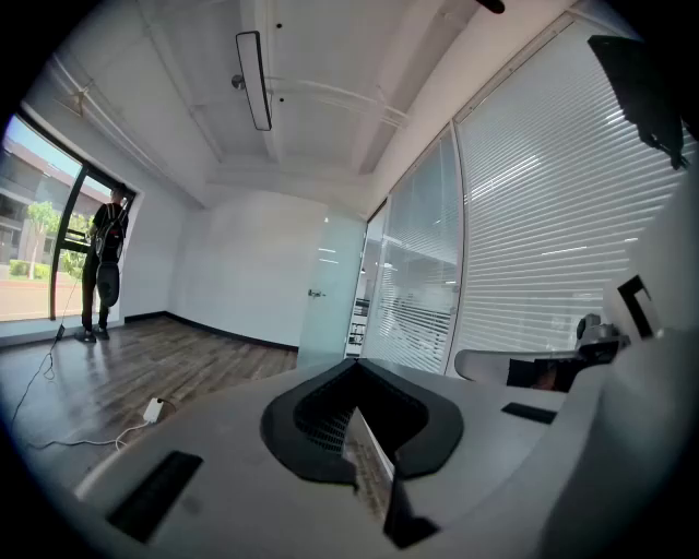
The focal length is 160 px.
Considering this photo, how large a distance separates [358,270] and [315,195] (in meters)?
1.493

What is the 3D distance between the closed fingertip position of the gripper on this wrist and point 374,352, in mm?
1407

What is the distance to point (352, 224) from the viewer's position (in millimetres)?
2440

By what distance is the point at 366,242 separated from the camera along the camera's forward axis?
2.683 metres

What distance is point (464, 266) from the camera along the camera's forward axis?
646 mm

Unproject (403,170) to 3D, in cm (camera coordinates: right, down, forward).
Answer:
(53.9, -112.2, 148.6)

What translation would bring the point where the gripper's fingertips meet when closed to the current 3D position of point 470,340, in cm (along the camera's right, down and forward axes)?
(45.2, 18.5, 42.6)

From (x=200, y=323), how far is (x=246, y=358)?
1228mm

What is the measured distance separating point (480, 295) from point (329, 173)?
311.0 centimetres

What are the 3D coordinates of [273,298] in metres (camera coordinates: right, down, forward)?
(-1.208, 0.307, 2.405)

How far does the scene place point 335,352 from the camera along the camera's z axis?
92.95 inches

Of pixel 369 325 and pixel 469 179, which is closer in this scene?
pixel 469 179

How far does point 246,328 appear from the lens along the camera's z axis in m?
2.292

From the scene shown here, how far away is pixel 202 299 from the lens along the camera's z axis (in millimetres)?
2137

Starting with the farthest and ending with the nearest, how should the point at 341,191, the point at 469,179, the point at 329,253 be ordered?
the point at 341,191 → the point at 329,253 → the point at 469,179

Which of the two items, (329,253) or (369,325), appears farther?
(329,253)

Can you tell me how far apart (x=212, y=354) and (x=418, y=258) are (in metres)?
2.501

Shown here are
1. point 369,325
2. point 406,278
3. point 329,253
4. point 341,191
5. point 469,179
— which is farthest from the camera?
point 341,191

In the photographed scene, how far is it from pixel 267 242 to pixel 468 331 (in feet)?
8.814

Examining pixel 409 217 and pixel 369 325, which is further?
pixel 369 325

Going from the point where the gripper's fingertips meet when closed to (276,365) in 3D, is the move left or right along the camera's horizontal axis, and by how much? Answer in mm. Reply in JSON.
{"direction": "left", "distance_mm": 957}

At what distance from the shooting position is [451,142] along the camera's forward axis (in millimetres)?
778

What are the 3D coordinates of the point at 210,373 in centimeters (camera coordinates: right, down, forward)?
(-142.8, 96.5, 122.1)

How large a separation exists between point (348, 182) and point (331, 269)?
1767mm

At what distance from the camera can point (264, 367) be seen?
1719 millimetres

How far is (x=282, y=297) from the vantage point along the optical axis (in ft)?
7.998

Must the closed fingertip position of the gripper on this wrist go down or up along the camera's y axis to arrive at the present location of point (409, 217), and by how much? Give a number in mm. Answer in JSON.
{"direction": "up", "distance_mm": 556}
